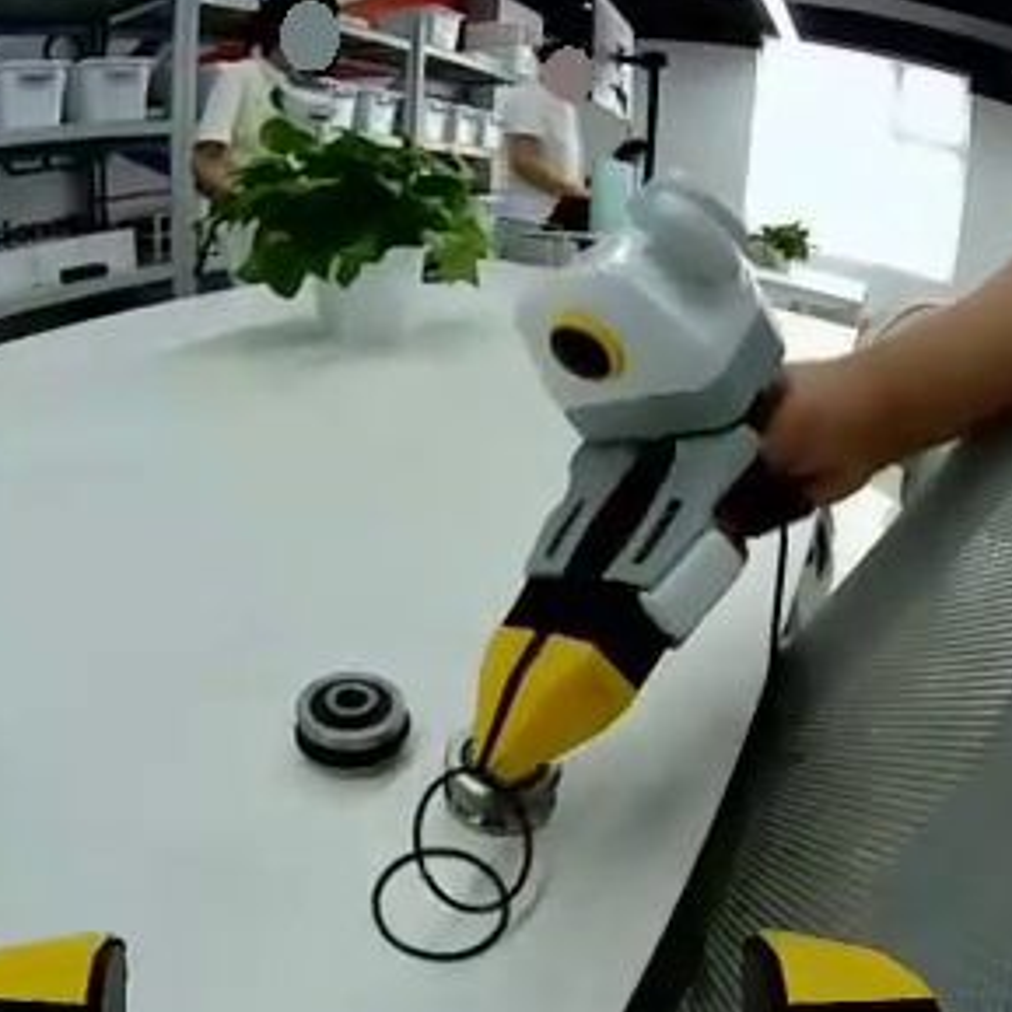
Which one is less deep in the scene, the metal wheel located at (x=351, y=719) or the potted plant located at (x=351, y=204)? The metal wheel
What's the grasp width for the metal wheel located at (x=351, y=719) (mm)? 43 mm
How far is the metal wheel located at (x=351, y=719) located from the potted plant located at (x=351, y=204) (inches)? 30.0 in
